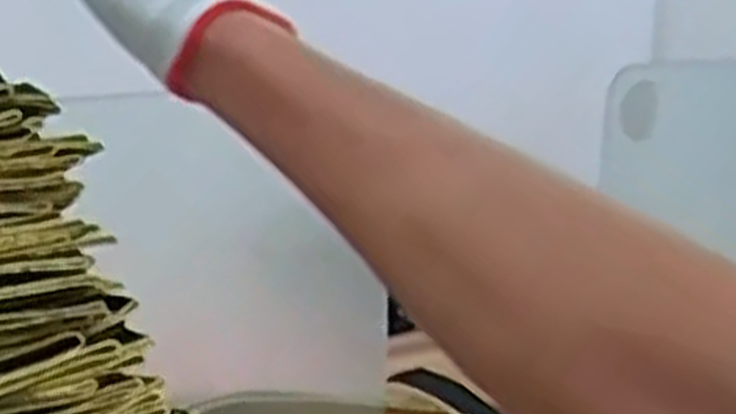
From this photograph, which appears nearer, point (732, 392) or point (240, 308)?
point (732, 392)

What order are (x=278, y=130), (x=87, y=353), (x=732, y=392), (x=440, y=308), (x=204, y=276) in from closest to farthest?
(x=732, y=392) → (x=440, y=308) → (x=278, y=130) → (x=87, y=353) → (x=204, y=276)

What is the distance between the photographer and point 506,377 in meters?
0.323

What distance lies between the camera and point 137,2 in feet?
1.307

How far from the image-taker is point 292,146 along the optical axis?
0.371m

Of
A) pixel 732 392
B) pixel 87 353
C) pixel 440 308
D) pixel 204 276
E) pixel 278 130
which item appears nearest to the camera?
pixel 732 392

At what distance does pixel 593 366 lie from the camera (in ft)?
0.982

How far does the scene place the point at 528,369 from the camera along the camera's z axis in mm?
315

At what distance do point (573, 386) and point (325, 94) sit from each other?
12.2 cm

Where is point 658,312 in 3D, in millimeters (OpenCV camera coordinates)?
(71, 26, 294)

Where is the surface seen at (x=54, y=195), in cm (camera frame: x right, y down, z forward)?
(-14.2, -0.5, 51.4)

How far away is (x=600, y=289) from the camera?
0.300 m

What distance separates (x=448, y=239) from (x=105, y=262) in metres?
0.853

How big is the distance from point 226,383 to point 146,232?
18.5 cm

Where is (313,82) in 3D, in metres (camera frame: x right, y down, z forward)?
(-0.018, -0.040, 0.371)

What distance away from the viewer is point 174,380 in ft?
3.858

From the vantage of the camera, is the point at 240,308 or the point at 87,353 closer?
the point at 87,353

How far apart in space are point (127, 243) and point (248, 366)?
173 mm

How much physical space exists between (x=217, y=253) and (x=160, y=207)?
0.224ft

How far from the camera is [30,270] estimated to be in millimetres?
467

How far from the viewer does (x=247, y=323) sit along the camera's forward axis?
3.666 ft

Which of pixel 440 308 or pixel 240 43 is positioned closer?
pixel 440 308

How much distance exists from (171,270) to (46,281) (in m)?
0.658
